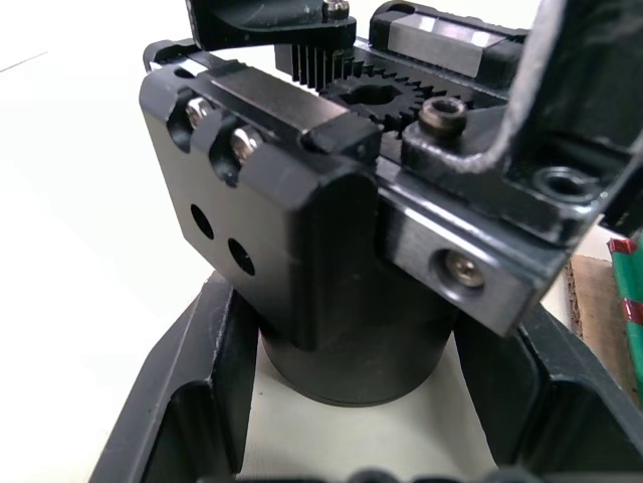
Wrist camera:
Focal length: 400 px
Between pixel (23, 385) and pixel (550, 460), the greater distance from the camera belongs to pixel (23, 385).
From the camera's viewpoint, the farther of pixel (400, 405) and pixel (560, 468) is pixel (400, 405).
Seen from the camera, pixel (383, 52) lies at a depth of 3 in.
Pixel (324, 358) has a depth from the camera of 3 in.
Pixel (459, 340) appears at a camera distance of 3 in.
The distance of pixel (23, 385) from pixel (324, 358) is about 3 in.
